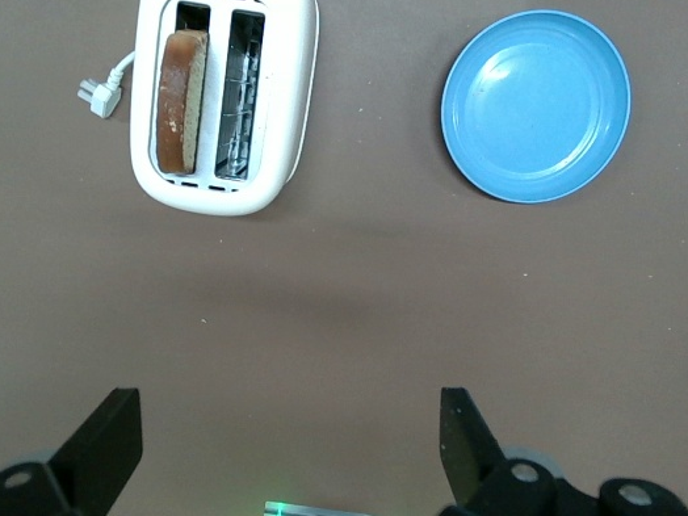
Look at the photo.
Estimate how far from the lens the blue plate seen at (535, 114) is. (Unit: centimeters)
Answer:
It's roughly 54.4 cm from the lens.
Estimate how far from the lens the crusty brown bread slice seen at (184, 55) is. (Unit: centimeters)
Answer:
It's roughly 34.0 cm from the lens.
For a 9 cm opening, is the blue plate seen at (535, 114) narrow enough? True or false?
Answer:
false
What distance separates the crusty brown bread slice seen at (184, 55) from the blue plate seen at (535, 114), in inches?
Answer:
About 14.9 in apart.
